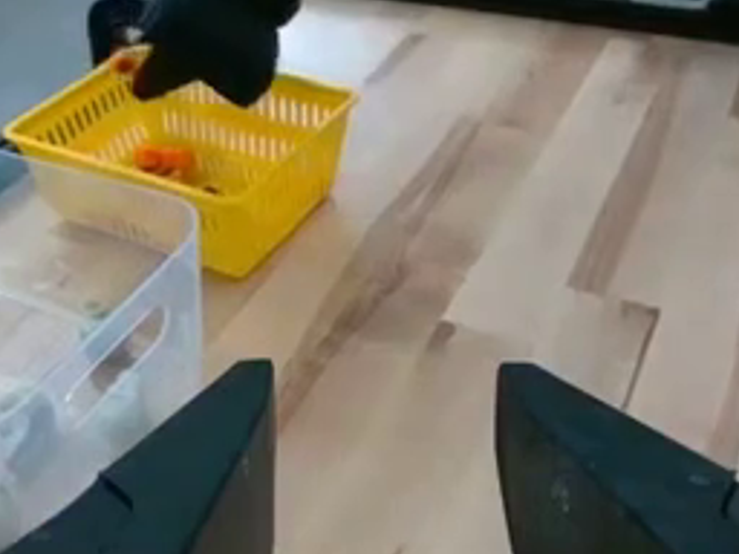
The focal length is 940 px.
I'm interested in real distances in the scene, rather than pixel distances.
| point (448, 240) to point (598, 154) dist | 4.5 inches |
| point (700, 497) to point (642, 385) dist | 13.0 inches |
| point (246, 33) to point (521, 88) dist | 9.8 inches |
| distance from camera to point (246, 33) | 15.3 inches |
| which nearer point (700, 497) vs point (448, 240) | point (700, 497) |
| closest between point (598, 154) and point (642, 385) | point (642, 385) |
